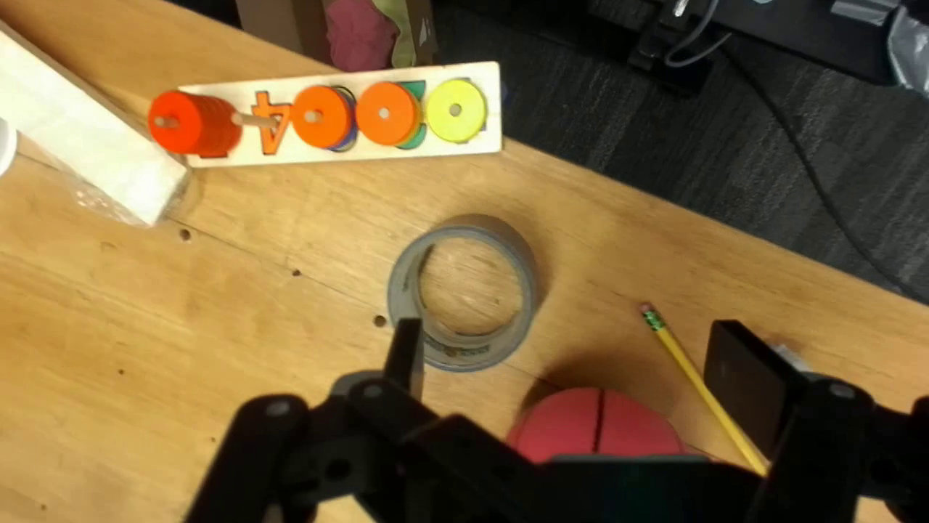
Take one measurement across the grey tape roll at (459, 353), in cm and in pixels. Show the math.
Physical size ≈ 8.7 cm
Edges: (418, 237), (517, 347)
Size in the image = √((517 − 418)² + (347 − 237)²) = 148 px
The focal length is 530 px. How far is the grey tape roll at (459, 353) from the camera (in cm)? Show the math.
Depth = focal length × physical size ÷ size in the image = 530 × 8.7 ÷ 148 = 31.2 cm
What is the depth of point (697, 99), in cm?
113.3
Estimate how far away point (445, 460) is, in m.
0.086
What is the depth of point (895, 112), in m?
1.079
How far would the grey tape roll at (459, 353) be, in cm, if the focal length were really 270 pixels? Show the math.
Depth = focal length × physical size ÷ size in the image = 270 × 8.7 ÷ 148 = 15.9 cm
